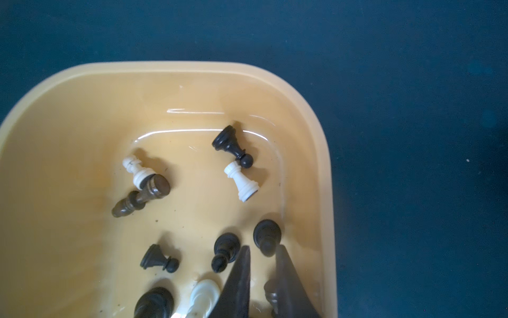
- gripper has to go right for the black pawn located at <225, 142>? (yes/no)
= no
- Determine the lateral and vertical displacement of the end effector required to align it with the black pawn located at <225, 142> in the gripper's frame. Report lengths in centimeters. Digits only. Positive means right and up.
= [-2.5, 3.6]
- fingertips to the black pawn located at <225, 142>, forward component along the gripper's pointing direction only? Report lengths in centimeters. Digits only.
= 6.2
